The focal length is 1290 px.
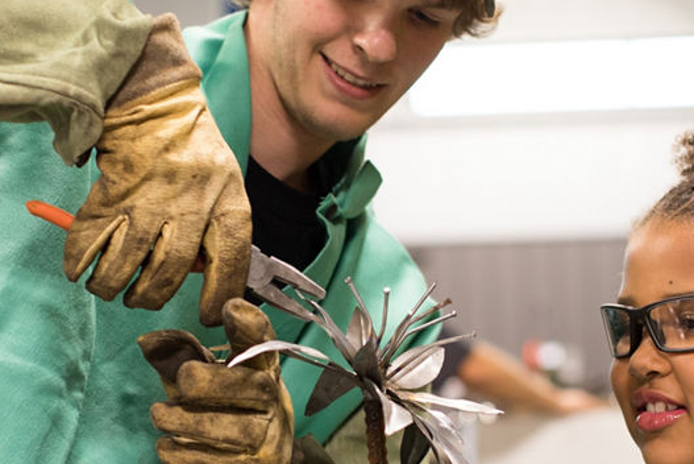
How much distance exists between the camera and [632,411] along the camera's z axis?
1.16 meters

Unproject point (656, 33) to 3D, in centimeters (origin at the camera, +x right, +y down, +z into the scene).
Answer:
(244, -156, 1032)

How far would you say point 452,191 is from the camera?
1044cm

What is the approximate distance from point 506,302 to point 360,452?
8754mm

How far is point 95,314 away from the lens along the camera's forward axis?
1177 mm

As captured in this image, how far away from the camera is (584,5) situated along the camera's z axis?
407 inches

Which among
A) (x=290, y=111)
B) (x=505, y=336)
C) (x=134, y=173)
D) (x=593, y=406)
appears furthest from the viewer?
(x=505, y=336)

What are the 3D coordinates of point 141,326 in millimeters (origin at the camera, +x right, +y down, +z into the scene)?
(-191, 88, 1195)

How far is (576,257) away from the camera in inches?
394

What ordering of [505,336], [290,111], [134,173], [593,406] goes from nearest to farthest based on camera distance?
[134,173] < [290,111] < [593,406] < [505,336]

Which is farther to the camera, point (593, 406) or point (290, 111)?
point (593, 406)

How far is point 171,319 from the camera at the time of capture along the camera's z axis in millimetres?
1223

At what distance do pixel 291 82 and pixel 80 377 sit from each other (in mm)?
348

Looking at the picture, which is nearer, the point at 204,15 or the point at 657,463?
the point at 657,463

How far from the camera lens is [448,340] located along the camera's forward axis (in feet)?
3.50

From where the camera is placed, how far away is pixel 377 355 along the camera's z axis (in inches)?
41.1

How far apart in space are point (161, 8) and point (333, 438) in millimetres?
9040

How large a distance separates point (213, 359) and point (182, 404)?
0.05 meters

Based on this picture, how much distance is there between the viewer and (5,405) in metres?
1.09

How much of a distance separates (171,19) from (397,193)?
9.36m

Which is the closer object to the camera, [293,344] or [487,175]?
[293,344]

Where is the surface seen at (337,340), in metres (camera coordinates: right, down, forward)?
(-0.01, 0.09, 1.05)

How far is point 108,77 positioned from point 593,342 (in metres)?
9.07
